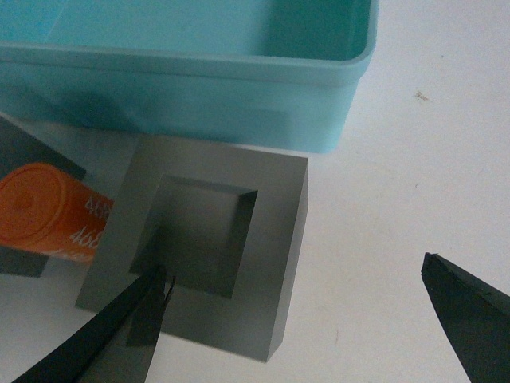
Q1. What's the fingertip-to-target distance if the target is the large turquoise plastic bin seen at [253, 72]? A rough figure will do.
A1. 4 inches

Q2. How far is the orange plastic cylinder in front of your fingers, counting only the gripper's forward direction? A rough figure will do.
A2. 2 inches

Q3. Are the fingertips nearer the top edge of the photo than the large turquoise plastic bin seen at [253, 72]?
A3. no

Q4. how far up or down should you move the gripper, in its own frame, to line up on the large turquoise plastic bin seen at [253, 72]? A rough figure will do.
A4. 2 inches up

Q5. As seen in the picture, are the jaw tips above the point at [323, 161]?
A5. no

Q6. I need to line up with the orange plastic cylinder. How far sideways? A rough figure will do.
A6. 4 inches to the left

